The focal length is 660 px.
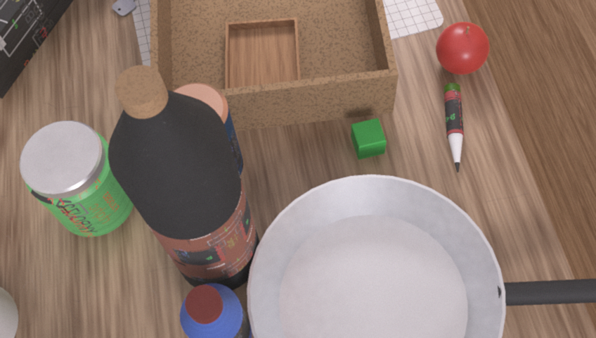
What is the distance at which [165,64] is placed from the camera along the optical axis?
0.750 m

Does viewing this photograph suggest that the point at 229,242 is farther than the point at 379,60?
No

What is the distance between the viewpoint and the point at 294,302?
0.654 meters

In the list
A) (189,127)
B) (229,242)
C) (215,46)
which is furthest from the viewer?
(215,46)

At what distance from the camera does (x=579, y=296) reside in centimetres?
59.1

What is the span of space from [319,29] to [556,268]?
385 millimetres

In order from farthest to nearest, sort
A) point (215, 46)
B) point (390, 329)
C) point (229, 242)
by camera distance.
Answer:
point (215, 46), point (390, 329), point (229, 242)

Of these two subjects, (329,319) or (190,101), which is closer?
(190,101)

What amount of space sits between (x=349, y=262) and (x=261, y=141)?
6.81 inches

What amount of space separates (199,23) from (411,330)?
44.9 cm

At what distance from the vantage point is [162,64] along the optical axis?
2.405 ft

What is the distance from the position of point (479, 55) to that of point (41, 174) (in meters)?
0.475

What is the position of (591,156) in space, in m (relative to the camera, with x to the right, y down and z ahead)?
(0.509, -0.021, 1.138)

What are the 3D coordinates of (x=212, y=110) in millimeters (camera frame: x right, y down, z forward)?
(-63, -43, 486)

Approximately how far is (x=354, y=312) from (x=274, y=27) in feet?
1.188

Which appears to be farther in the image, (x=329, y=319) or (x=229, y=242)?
(x=329, y=319)

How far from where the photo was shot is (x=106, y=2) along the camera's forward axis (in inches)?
33.38

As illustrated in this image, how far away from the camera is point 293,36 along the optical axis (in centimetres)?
79.9

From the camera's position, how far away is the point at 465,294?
0.648 meters

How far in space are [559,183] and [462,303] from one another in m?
0.741

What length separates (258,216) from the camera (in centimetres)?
70.2

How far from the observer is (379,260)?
0.669 meters

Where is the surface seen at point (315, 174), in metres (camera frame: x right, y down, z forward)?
(0.020, 0.006, 0.721)
